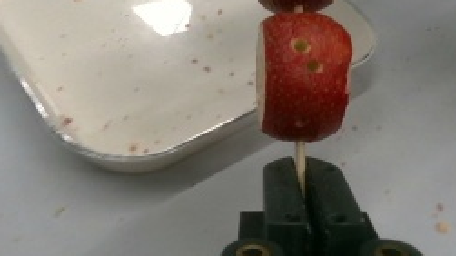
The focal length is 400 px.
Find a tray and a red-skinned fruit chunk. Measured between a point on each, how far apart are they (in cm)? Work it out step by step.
Tray: pixel (122, 28), depth ~ 17.8 cm
Red-skinned fruit chunk: pixel (304, 40), depth ~ 8.3 cm
Difference across the image ~ 8.0 cm
Depth difference = 17.8 - 8.3 = 9.5 cm
Distance = sqrt(difference across the image**2 + depth difference**2) = sqrt(8.0**2 + 9.5**2) = 12.4 cm
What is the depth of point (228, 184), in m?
0.14
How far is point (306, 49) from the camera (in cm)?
8.3
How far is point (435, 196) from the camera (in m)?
0.16
